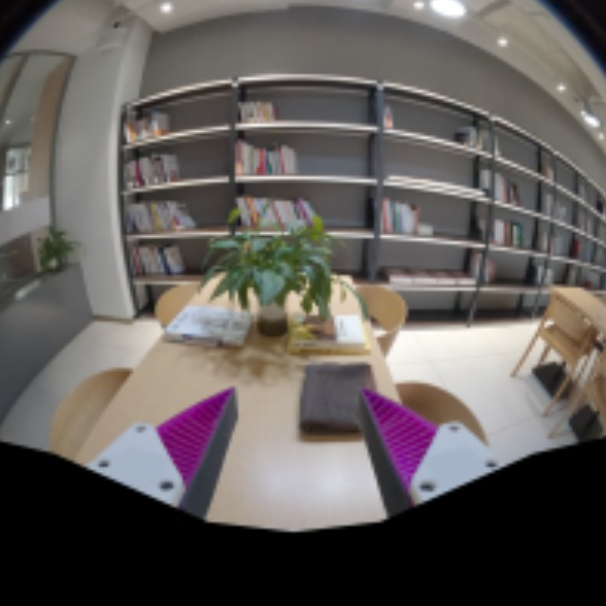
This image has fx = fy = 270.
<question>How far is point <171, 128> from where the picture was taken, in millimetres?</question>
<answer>1803</answer>
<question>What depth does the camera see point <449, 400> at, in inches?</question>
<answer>23.1</answer>
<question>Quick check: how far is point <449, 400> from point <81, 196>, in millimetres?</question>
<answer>2925</answer>
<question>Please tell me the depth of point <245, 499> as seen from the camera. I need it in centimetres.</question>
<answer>35.2</answer>
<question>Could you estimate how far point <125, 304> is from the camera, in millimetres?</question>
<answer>2187</answer>
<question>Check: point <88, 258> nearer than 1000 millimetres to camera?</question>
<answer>no</answer>
